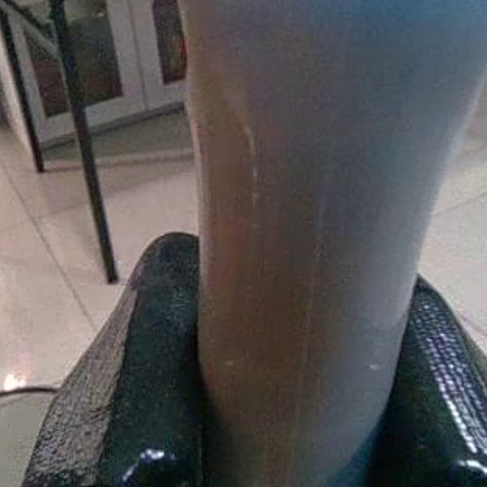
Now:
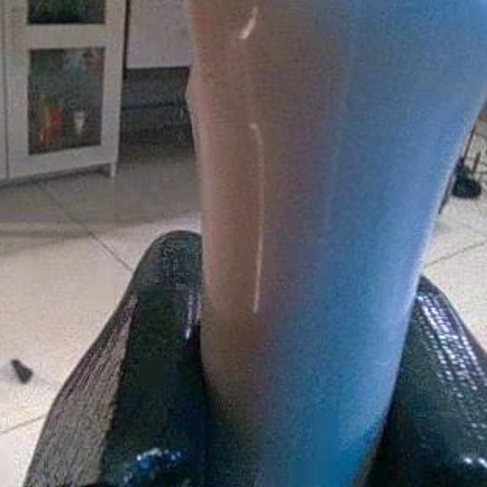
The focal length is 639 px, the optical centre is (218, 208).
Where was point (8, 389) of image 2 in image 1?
hidden
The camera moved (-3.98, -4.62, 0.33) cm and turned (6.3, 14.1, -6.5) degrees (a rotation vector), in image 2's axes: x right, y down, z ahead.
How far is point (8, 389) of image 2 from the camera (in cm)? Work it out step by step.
Match in image 1: hidden, so can't triangulate
Depth ≈ 106.7 cm
